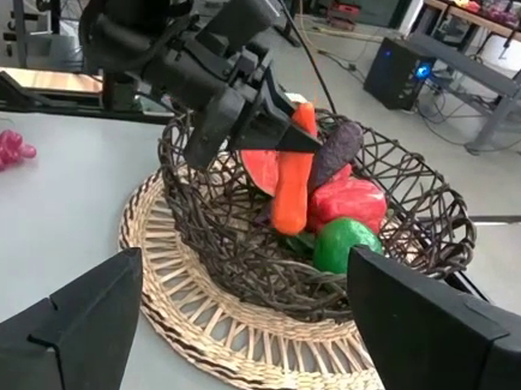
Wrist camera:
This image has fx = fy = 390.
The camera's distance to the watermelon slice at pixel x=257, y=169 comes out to 18 inches.
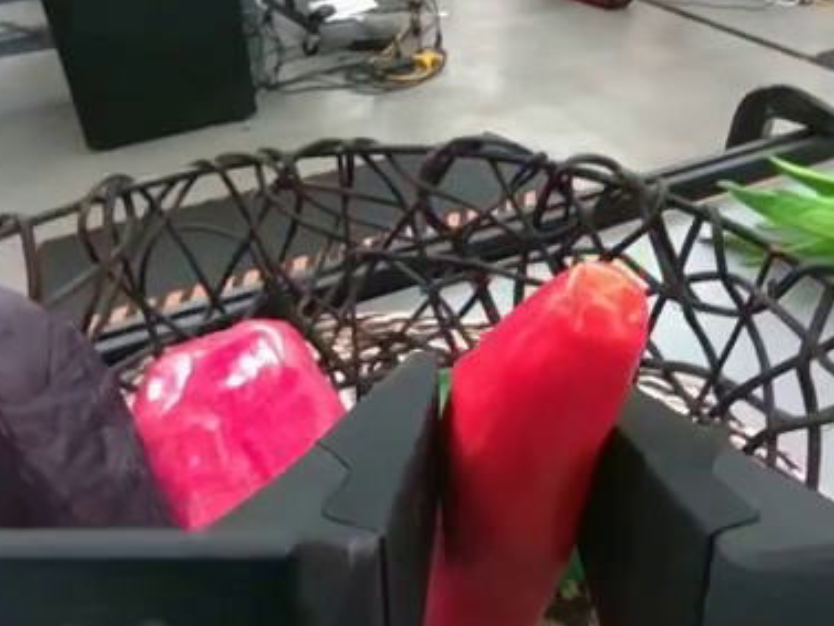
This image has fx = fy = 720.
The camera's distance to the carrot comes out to 3 inches.
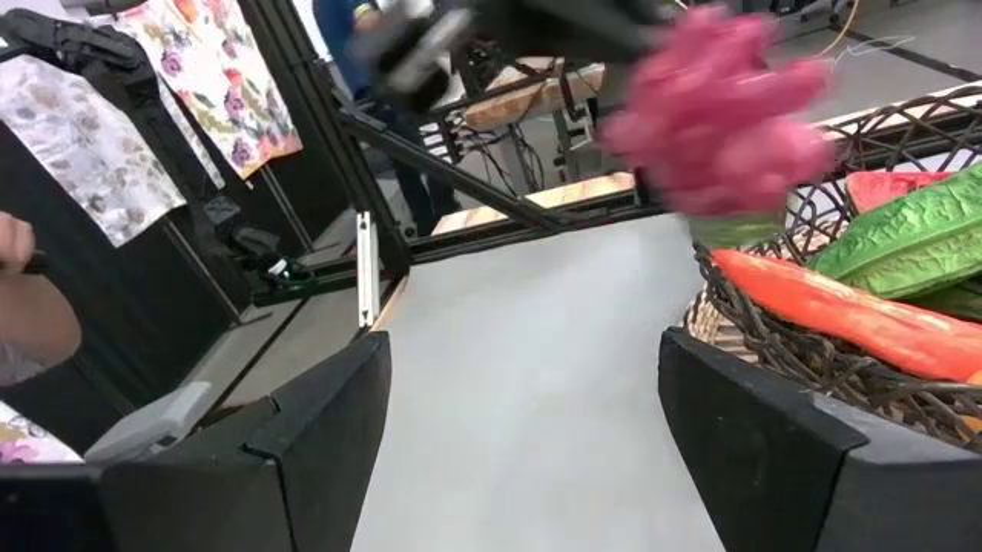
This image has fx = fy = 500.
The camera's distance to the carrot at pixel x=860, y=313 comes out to 10 inches.
